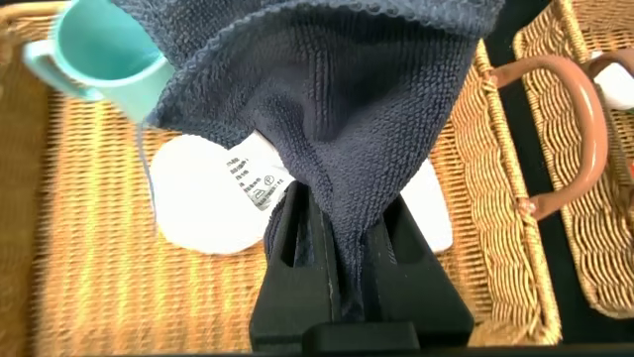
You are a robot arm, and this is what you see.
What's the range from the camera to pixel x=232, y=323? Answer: Roughly 257 millimetres from the viewpoint.
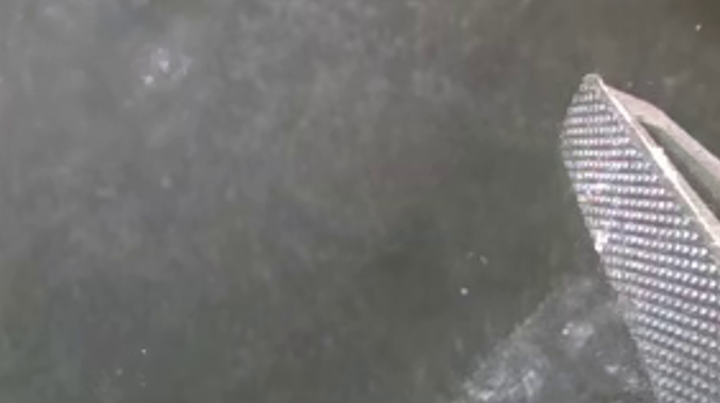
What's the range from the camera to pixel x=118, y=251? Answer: Roughly 258 millimetres from the viewpoint.
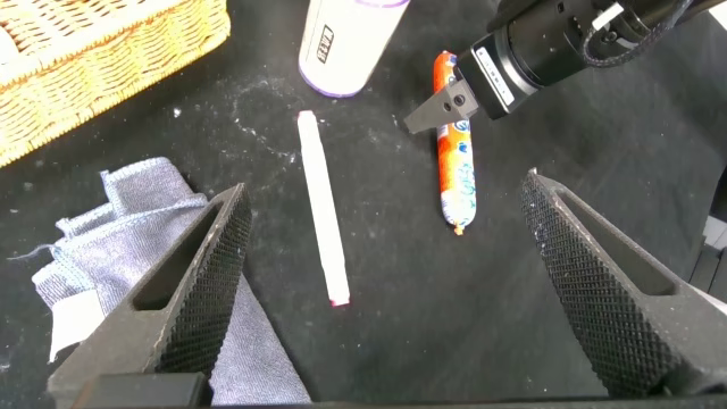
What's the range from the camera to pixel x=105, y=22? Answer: Roughly 208 millimetres from the viewpoint.
